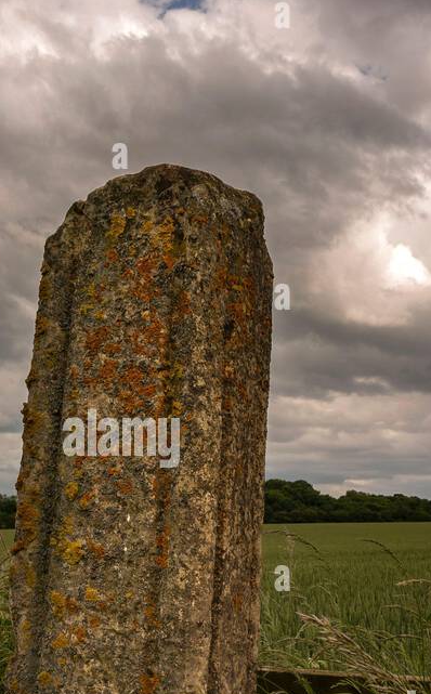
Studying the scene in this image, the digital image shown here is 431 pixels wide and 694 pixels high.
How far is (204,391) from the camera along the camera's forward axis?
2.90 meters

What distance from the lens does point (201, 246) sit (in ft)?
10.00

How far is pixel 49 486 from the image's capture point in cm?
294

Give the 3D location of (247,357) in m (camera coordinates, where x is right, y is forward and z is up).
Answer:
(0.11, 3.17, -0.04)

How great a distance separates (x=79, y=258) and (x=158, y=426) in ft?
2.40

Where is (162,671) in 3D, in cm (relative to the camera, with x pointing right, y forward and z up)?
(-16, 263, -103)

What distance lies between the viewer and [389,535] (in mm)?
24595

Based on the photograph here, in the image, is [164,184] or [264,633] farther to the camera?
[264,633]

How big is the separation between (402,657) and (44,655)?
2.15 m

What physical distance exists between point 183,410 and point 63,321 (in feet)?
1.96

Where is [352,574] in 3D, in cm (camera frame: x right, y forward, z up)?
(185, 1150, -305)

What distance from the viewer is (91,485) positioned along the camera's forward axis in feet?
9.26

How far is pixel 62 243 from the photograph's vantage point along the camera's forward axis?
3207mm

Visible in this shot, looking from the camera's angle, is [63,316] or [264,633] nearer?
[63,316]

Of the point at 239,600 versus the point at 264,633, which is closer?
the point at 239,600

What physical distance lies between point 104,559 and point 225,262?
44.3 inches

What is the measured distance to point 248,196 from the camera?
11.3 ft

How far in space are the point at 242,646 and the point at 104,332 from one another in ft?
3.95

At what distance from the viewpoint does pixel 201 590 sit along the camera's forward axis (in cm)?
274

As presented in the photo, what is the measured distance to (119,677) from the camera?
2.61 m

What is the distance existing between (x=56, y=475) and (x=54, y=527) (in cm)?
19
